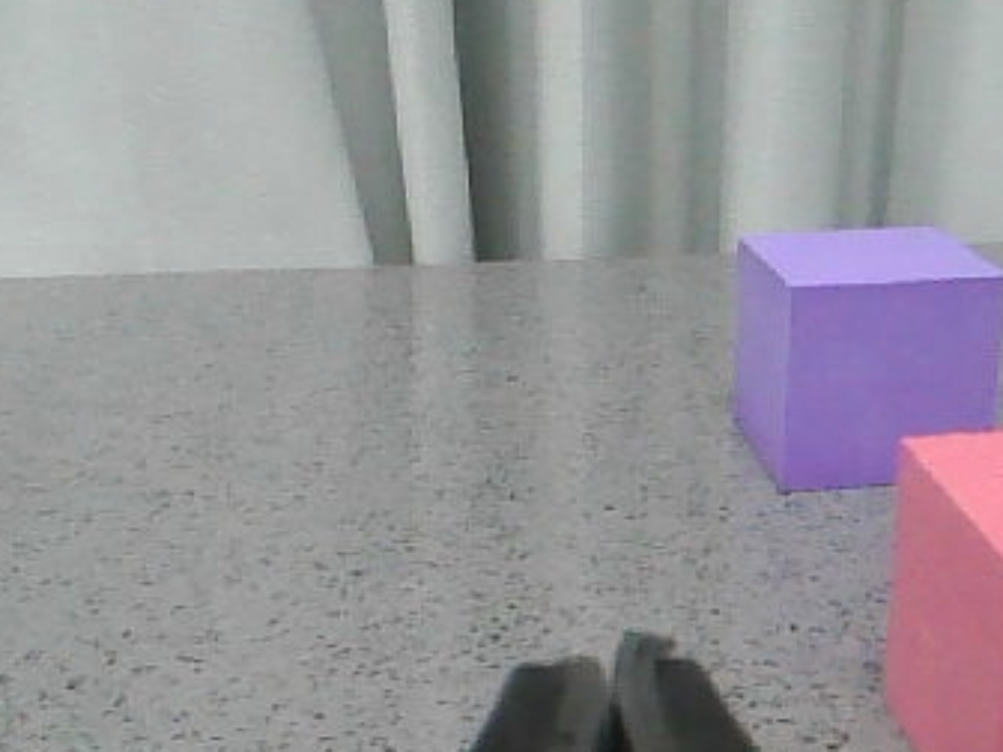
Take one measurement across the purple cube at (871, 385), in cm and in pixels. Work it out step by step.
Physical span: about 7.7 cm
Opposite edges: (871, 231), (871, 484)
Span in pixels = 484 - 231 = 253 px
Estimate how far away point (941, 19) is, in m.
0.668
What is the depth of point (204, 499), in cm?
40.8
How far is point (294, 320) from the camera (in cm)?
56.8
